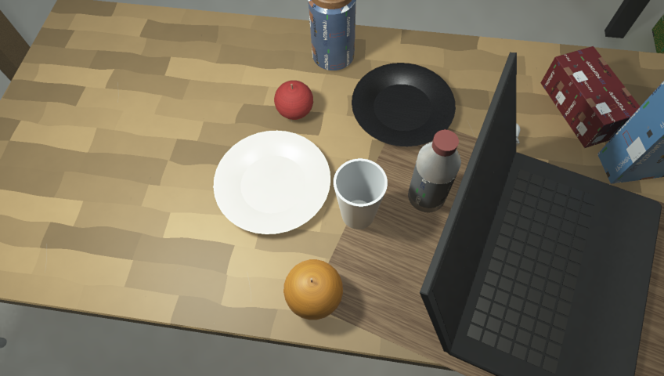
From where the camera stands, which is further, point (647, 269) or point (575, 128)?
point (575, 128)

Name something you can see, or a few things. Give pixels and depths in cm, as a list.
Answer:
- cup (359, 189): 68.4 cm
- plate (403, 104): 78.4 cm
- bottle (434, 172): 60.4 cm
- laptop (539, 262): 65.1 cm

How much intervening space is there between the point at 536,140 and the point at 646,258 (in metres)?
0.22

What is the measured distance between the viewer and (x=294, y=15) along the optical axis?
1957 millimetres

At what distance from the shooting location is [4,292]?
2.161 ft

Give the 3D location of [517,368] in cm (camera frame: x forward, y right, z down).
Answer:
(59.0, 22.7, 22.1)

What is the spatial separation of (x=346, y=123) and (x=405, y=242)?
0.22 m

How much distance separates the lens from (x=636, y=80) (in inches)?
31.60

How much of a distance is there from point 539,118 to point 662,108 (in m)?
0.19

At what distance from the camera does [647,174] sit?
2.302 ft

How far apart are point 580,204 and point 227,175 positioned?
1.687 feet

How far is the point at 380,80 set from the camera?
0.80m

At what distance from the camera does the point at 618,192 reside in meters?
0.70

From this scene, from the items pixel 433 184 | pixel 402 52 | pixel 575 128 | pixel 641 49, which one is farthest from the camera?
pixel 641 49

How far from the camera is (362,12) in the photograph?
1.96m

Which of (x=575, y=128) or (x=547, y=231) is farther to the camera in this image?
(x=575, y=128)

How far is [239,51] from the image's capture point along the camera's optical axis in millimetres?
848

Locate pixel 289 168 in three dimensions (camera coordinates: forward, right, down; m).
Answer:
(0.734, -0.065, -0.029)
